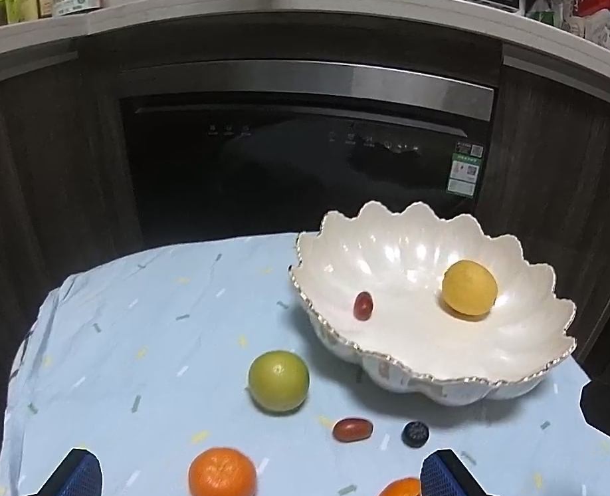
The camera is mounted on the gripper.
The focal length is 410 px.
<question>Which one's further back, the red date @ column 363, row 305 or the green fruit @ column 278, row 381?</question>
<answer>The red date</answer>
<question>Guess how far the white scalloped bowl @ column 452, row 352 is from the lens.</question>
<answer>367 millimeters</answer>
<question>Is the yellow lemon @ column 468, row 287 more in the foreground than the blueberry @ column 414, row 433? (Y/N)</question>
<answer>N</answer>
<question>What distance separates the point at column 140, row 155 from the camera?</question>
<answer>683 millimeters</answer>
<question>i need the depth for the point at column 284, row 332</question>
<answer>387 millimeters</answer>
<question>What's the length of the vector from the point at column 141, row 270 to the dishwasher @ column 305, row 167?</question>
<answer>306 millimeters</answer>
